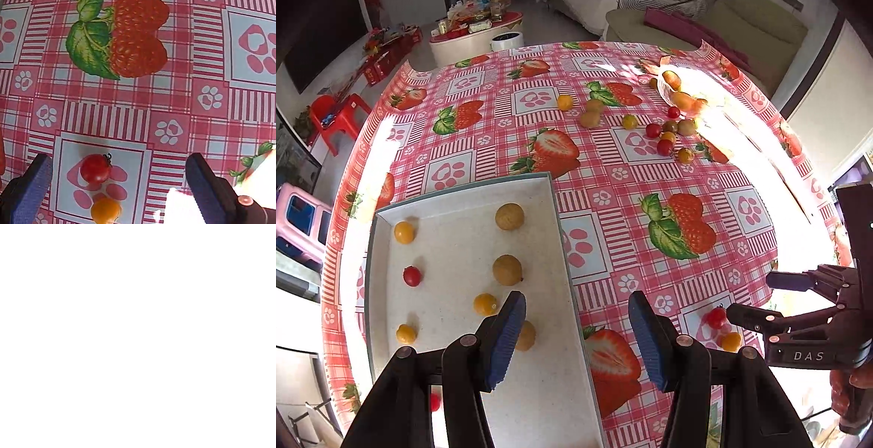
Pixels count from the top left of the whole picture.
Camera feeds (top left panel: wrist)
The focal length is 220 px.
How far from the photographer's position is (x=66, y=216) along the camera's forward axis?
0.157 m

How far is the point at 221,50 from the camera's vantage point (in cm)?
16.0

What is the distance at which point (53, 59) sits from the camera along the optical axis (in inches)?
6.73

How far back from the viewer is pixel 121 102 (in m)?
0.163

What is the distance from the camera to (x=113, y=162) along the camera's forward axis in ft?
0.523

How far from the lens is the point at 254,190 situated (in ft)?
0.483

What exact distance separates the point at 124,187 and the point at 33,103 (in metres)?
0.102

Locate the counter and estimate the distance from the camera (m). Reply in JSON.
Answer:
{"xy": [194, 56], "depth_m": 0.161}

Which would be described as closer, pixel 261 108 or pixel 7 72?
pixel 261 108

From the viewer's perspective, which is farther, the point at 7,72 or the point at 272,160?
the point at 7,72

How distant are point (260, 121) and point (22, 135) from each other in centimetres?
19.6

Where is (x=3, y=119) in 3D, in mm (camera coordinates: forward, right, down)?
(170, -121, 8)

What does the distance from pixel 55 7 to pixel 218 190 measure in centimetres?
19.5

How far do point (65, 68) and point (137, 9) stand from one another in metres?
0.079

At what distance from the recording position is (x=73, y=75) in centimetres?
16.8

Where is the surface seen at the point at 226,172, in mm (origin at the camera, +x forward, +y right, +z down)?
(151, 68, 46)

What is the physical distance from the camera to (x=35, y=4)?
0.591 feet
